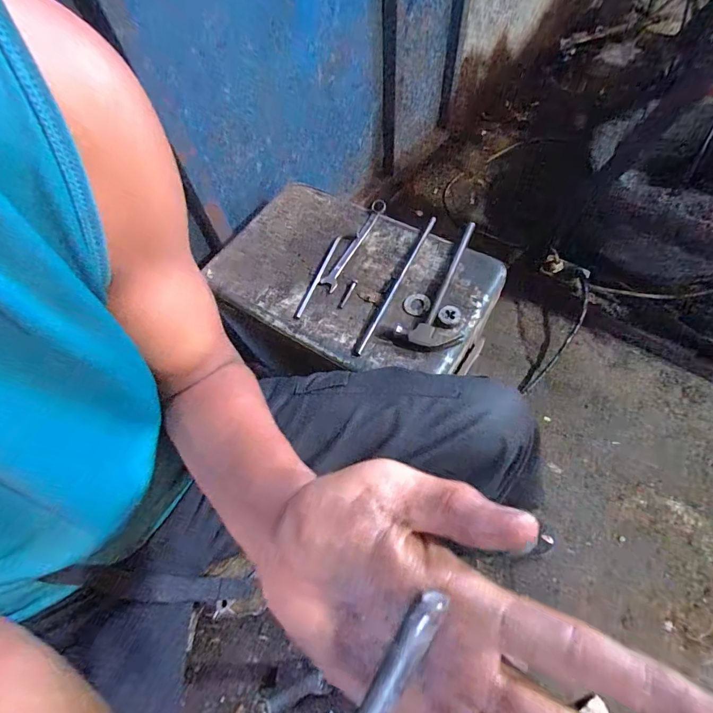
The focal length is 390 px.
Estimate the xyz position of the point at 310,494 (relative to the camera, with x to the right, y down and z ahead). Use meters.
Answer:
(-0.021, 0.063, 0.178)

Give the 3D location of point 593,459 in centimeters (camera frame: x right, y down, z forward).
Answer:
(53.9, 23.3, 88.4)

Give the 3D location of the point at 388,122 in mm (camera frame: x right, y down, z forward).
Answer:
(93, -679, 1129)

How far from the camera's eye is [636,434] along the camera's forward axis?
35.49 inches

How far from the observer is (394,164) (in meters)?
1.234

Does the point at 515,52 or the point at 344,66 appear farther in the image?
the point at 515,52

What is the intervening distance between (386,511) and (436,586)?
1.33 inches

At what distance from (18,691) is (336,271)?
0.622m

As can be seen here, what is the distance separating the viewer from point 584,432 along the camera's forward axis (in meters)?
0.913

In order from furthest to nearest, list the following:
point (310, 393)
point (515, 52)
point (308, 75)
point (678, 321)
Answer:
point (515, 52), point (678, 321), point (308, 75), point (310, 393)

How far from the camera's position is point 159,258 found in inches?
9.48

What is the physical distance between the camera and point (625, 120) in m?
1.040

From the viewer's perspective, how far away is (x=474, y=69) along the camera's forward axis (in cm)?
134.3

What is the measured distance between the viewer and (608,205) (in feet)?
3.640

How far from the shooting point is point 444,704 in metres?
0.152

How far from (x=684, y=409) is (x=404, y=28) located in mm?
1148

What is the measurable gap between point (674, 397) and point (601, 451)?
0.237 meters

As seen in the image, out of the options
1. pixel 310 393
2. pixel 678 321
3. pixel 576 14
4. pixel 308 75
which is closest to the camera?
pixel 310 393

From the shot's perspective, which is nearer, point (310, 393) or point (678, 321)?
point (310, 393)

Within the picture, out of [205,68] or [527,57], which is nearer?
[205,68]

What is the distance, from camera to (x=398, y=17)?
939 mm

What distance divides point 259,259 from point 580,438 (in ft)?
2.682

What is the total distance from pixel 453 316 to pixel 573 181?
91.6 centimetres
